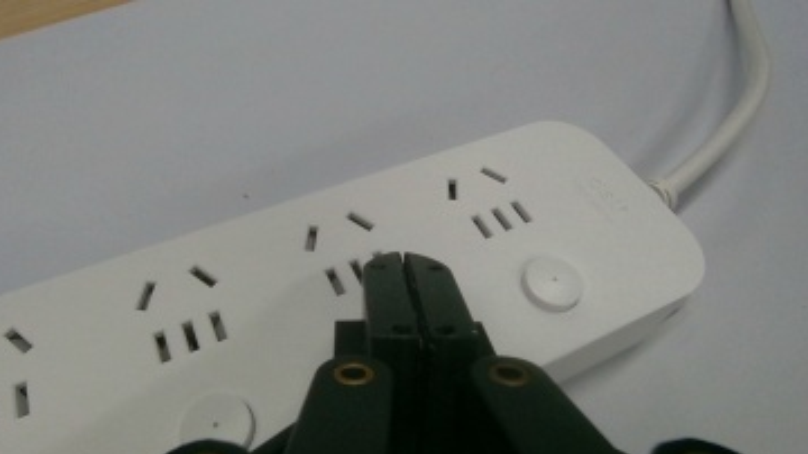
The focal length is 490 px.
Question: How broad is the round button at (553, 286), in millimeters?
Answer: About 14 millimeters, judging by the image.

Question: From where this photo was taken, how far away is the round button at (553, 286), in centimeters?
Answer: 11.8 centimeters.

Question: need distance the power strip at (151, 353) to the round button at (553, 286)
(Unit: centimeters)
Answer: ~9.5 centimeters

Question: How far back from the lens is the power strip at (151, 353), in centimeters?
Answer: 10.7 centimeters from the camera.

